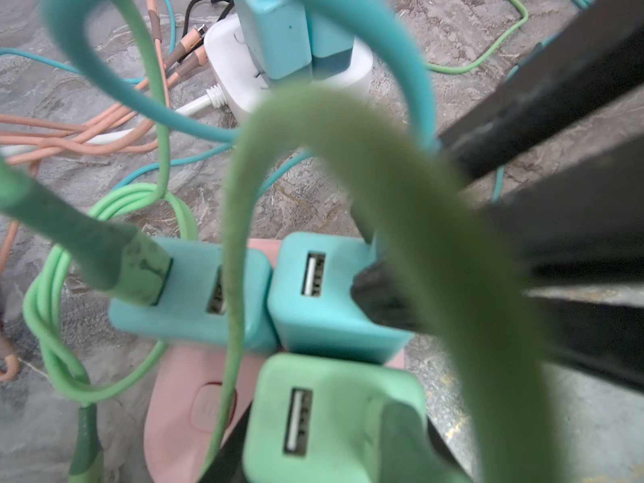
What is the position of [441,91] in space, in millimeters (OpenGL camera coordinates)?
(93, 108, -207)

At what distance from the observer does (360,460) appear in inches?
2.23

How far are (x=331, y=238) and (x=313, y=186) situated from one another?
0.349 feet

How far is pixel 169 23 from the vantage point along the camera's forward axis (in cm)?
24.4

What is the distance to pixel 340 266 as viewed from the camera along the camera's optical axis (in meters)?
0.072

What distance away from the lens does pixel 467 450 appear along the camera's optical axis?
122 millimetres

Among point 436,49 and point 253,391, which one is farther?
point 436,49

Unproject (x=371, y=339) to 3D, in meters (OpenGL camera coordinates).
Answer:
(0.013, -0.024, -0.069)

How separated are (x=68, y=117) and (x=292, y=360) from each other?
0.251 meters

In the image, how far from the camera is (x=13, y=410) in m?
0.134

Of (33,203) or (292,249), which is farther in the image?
(292,249)

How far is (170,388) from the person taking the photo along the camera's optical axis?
0.105 m

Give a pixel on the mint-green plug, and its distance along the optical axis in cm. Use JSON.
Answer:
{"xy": [327, 397], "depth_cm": 6.2}

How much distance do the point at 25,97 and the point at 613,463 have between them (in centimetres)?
41.8

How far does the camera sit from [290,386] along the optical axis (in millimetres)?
63

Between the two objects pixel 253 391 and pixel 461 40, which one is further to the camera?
pixel 461 40

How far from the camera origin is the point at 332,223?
6.56 inches

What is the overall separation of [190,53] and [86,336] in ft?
0.620
